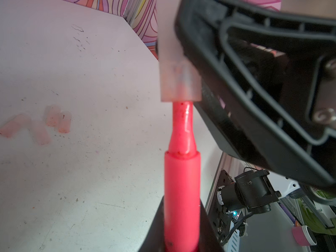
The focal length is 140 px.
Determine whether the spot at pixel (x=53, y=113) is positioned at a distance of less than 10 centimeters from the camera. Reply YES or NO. NO.
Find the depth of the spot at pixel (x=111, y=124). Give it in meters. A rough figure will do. Approx. 0.33 meters.
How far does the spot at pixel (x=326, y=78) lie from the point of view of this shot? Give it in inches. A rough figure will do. Approx. 2 inches.
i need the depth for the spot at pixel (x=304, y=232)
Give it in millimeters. Approx. 536 millimeters.
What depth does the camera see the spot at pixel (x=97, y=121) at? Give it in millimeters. Approx. 317 millimeters.
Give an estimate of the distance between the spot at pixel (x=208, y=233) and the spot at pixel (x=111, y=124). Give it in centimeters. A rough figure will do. Approx. 31 centimeters.
